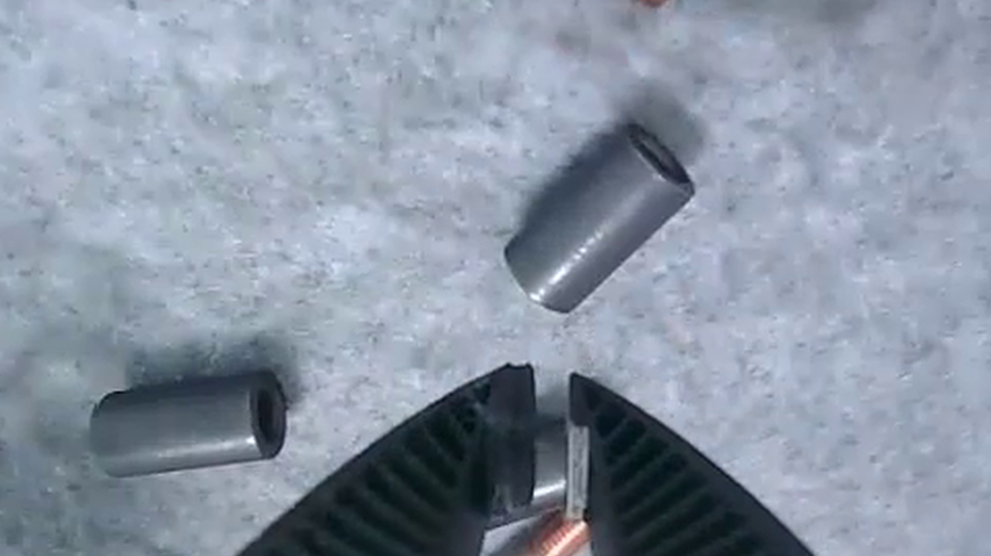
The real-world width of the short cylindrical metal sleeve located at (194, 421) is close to 18 mm.
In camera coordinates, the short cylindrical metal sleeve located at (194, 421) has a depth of 186 mm.
